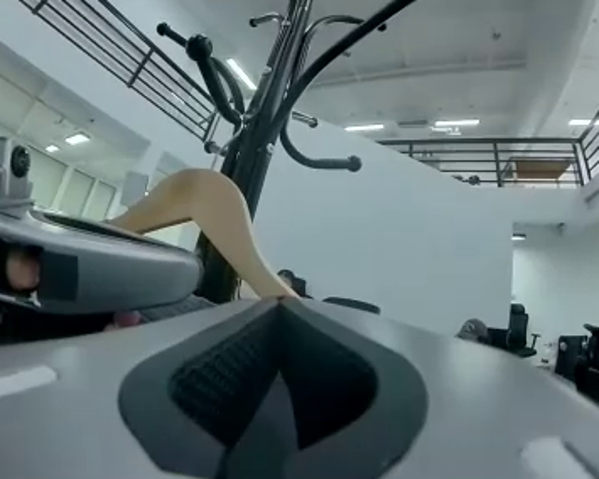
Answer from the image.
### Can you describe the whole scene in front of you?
I'm looking up at a coat stand with curved arms, with a clothes hanger close to my gripper. Behind it is a bright, high-ceilinged indoor space with pale walls, an upper level with railings and ceiling lights. Some office chairs are visible in the background on the right.

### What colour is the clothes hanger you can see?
Light wooden beige.

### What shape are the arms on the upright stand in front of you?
The arms are curved like hooks, with rounded knobs at their ends.

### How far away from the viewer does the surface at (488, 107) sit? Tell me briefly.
4.82 m or so.

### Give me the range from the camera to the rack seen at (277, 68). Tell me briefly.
Around 0.27 m.

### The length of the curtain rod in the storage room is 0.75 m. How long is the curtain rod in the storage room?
The curtain rod in the storage room is 0.75 m long.

